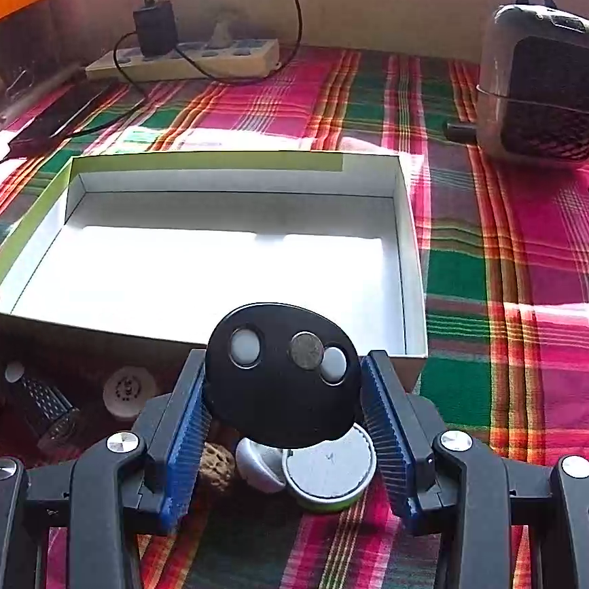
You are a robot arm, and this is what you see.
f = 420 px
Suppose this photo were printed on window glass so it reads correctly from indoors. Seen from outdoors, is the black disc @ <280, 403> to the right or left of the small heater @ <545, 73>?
right
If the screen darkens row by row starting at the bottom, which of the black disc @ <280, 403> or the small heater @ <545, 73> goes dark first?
the black disc
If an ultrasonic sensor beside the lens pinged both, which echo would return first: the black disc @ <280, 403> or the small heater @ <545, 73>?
the black disc
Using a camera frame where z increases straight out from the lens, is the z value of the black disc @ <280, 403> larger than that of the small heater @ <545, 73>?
no
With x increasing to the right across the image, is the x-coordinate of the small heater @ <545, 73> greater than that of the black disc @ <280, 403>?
yes
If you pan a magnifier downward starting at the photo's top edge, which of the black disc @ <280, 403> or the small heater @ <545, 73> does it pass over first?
the small heater
